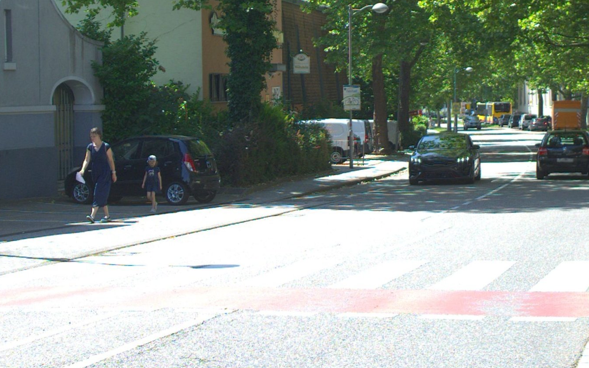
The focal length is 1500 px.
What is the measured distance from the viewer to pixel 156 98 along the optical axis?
37719 millimetres

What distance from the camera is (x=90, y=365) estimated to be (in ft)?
33.2

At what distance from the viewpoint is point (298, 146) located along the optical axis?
4165 cm

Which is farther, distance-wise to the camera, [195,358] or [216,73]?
[216,73]

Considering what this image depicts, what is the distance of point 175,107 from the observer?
1471 inches

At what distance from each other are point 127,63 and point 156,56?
1.46 meters

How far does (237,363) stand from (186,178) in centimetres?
2339

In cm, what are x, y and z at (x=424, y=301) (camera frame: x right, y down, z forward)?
(116, 105, 1350)

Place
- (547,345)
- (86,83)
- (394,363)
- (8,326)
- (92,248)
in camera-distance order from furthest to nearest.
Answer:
(86,83) > (92,248) > (8,326) > (547,345) > (394,363)

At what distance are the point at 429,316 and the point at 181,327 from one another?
204 centimetres

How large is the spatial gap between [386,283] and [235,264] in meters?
2.99

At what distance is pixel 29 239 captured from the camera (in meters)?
23.0

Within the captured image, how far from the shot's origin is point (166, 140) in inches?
1368

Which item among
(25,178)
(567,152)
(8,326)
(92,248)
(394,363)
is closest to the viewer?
(394,363)

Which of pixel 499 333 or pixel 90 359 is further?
pixel 499 333

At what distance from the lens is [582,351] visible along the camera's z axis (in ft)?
33.8

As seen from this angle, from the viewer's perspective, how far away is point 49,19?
35120 mm

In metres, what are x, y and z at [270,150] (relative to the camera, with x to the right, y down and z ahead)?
(-0.61, -0.84, 38.19)

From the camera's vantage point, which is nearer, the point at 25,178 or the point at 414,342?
the point at 414,342

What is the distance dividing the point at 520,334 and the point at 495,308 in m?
1.60

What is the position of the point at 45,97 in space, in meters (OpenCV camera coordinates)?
(-5.84, -2.02, 35.08)

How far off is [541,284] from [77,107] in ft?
78.6

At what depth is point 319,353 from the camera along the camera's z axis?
10448mm
